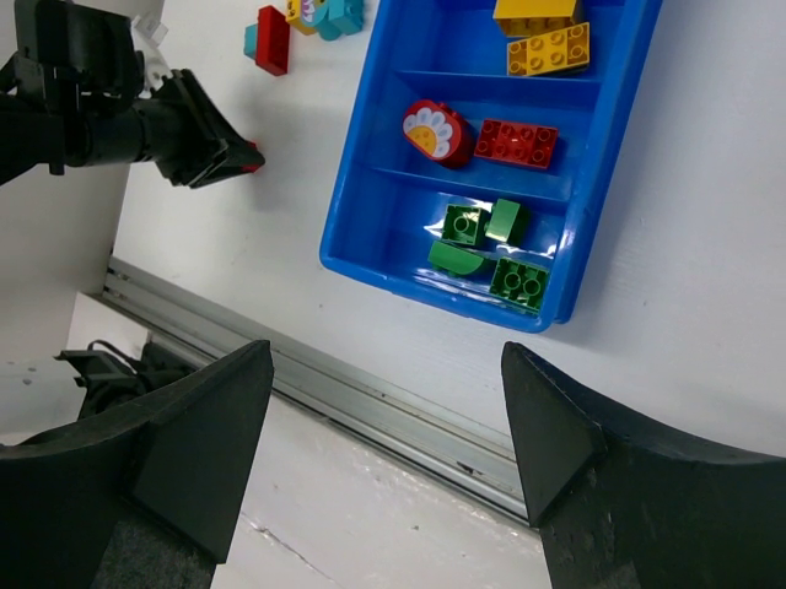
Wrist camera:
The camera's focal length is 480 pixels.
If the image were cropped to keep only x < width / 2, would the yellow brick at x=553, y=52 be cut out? yes
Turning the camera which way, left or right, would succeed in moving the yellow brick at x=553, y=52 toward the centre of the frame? right
